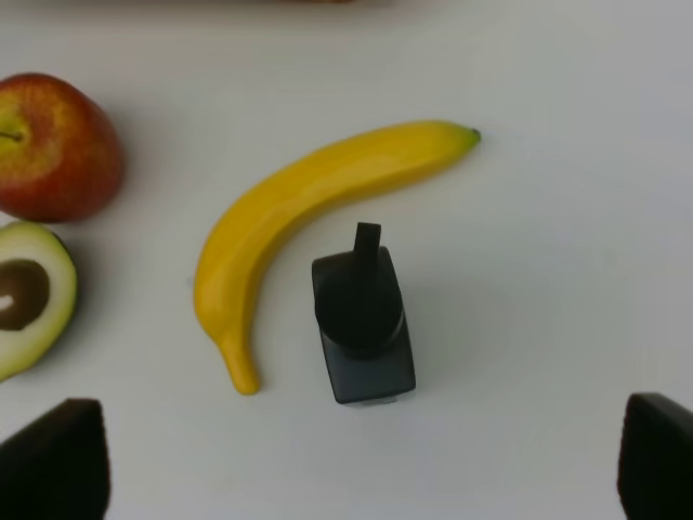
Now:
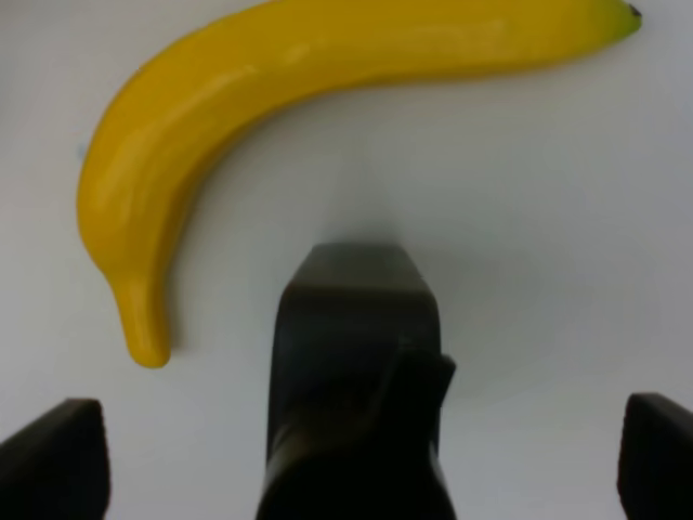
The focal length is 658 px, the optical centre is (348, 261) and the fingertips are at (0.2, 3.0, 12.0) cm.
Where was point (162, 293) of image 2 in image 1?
[248, 345]
